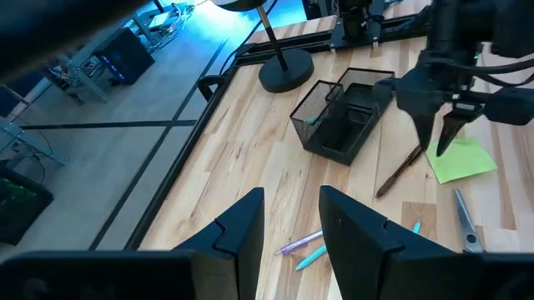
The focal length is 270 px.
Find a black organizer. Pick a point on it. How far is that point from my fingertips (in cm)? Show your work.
Where the fingertips would meet: at (294, 199), depth ≈ 11.0 cm
Black organizer: at (342, 117), depth ≈ 55.8 cm
Ahead = object depth - fingertip depth = 55.8 - 11.0 = 44.8 cm
Right of the fingertips ≈ 14.1 cm
Down from the fingertips ≈ -9.3 cm
Total distance = √(ahead² + right² + down²) = √(44.8² + 14.1² + (-9.3)²) = 47.9 cm
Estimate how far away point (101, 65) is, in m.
3.490
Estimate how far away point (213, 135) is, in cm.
70.2
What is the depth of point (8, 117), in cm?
393.7
